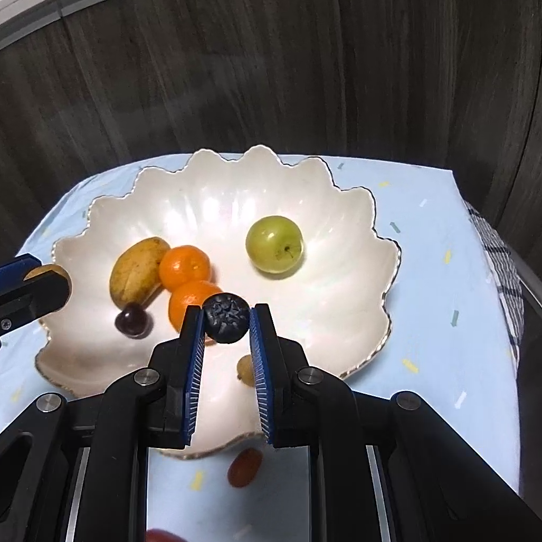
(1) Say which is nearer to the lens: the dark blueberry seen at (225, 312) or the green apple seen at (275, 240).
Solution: dark blueberry
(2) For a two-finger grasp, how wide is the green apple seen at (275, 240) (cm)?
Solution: 4.7
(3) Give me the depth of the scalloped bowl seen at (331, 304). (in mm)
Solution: 239
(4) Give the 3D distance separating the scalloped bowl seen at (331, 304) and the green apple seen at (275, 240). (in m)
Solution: 0.068
